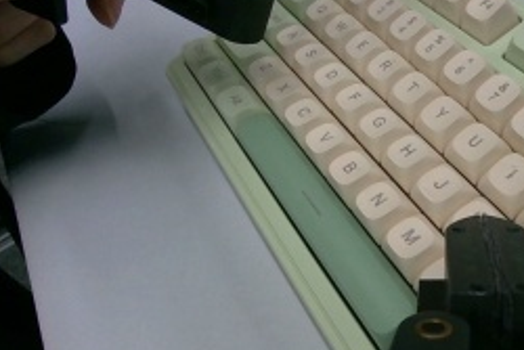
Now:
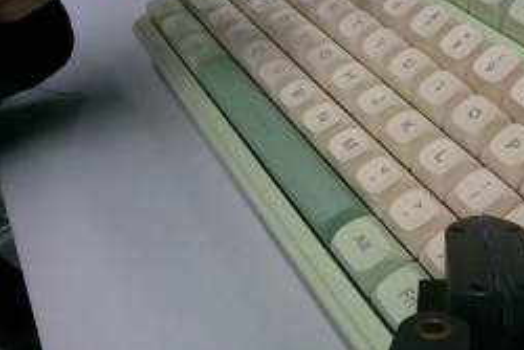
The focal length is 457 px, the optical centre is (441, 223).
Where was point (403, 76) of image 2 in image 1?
[469, 156]
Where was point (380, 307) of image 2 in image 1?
out of view
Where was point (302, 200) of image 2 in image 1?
[359, 301]
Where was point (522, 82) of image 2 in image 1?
out of view
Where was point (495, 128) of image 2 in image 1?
out of view
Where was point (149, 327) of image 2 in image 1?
out of view
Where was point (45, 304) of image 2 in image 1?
out of view
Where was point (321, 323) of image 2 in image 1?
out of view
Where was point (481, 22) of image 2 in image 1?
out of view
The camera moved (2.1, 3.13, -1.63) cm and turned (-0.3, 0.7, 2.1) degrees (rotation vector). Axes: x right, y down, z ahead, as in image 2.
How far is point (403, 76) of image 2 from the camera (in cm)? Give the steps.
Match in image 1: (469, 156)
Lens distortion: small
Without the rotation = (469, 156) rotated by (0.3, -0.7, -2.1) degrees = (461, 153)
Disparity in y = 153 - 76 = 77 px
Pixels from centre = 153 - 223 = -70 px
Depth = (focal length * move down - pixels from centre * move ahead) / disparity = (457 * 3.13 - (-70) * (-1.63)) / 77 = (1430.41 - 114.1) / 77 = 1316.31 / 77 = 17.1 cm
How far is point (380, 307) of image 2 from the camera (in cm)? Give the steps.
Match in image 1: out of view, so can't triangulate
Depth ≈ 13.0 cm
